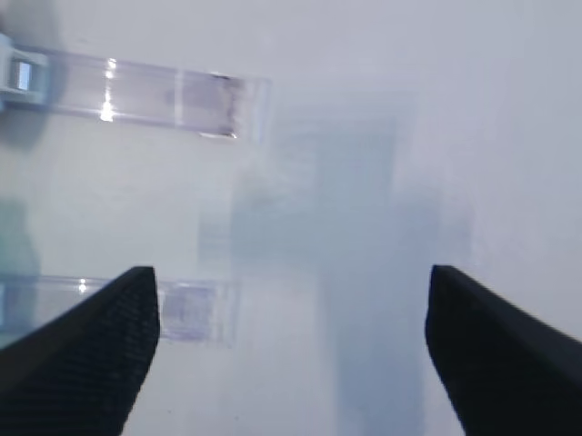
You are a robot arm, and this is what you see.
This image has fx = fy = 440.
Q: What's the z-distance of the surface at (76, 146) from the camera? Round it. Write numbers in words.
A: twenty-four centimetres
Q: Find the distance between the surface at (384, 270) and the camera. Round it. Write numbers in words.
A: twenty-eight centimetres
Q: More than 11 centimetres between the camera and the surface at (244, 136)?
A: yes
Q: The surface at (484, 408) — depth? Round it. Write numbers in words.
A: nine centimetres
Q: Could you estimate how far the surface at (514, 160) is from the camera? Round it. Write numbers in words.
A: twenty-eight centimetres
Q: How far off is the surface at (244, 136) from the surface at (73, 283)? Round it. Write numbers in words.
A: thirteen centimetres
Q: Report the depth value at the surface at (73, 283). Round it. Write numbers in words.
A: twenty-five centimetres
